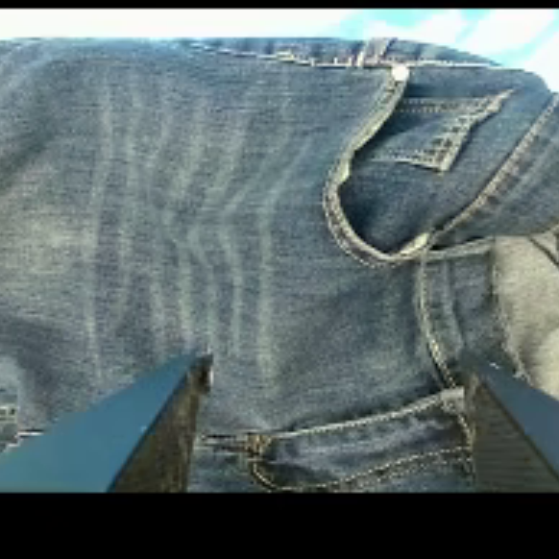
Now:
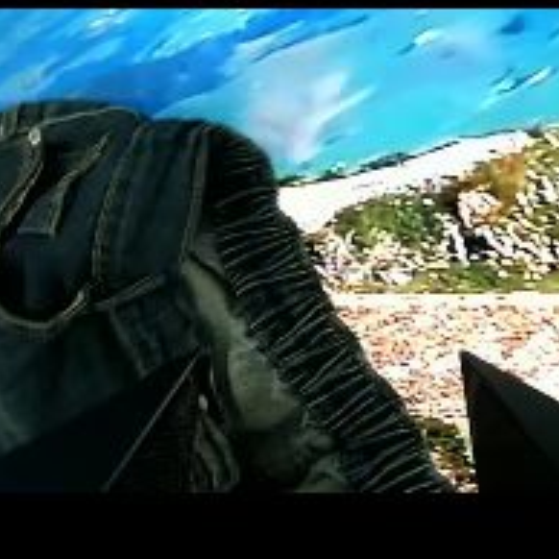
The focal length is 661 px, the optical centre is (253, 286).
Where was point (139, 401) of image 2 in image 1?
on the gripper
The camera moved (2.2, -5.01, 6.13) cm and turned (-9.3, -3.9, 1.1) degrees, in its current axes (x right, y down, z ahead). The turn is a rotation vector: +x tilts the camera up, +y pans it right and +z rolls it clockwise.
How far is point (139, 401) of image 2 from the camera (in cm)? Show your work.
In image 1: it moves with the camera, so can't triangulate
Depth by eye ≈ 13.2 cm
